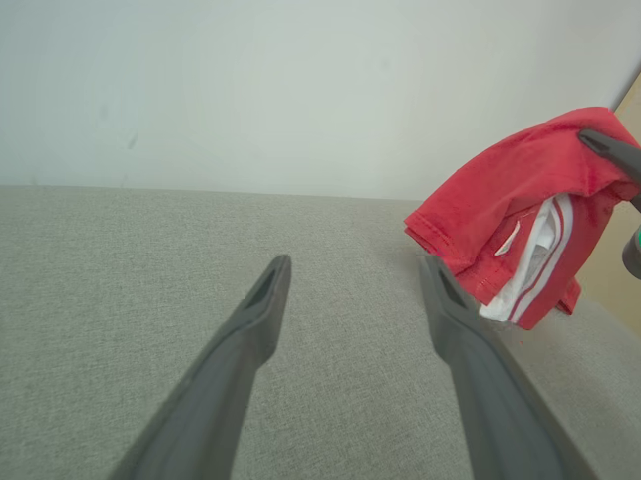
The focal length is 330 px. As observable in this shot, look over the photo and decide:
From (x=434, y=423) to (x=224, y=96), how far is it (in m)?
0.482

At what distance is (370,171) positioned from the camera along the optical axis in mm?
663

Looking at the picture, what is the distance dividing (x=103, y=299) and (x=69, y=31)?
0.334 m

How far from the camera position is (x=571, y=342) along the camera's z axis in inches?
13.10

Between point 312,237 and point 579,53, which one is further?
point 579,53

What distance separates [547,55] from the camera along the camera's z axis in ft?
2.258

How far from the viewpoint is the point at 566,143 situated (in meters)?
0.230

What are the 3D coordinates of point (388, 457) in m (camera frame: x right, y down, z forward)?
(0.043, 0.138, 0.191)

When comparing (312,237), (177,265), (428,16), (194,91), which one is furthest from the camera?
(428,16)

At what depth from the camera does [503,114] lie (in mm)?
732

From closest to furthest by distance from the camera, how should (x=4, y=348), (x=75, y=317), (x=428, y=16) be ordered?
1. (x=4, y=348)
2. (x=75, y=317)
3. (x=428, y=16)

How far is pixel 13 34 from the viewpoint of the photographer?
13.98 inches

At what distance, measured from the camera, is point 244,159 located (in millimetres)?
539

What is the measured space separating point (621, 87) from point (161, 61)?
123.9cm

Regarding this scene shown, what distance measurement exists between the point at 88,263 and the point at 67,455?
0.463ft

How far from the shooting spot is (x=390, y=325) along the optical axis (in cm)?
27.6

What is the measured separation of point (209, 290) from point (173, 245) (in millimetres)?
65

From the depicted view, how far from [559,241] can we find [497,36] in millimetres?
568

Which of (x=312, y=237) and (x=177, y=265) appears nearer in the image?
(x=177, y=265)

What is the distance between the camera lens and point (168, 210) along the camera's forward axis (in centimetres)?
34.3

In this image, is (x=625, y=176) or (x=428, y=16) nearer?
(x=625, y=176)

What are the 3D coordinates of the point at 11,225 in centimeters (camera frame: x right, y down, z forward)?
(-25.0, -1.2, 27.2)

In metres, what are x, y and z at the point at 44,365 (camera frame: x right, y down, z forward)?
(-0.156, 0.071, 0.186)
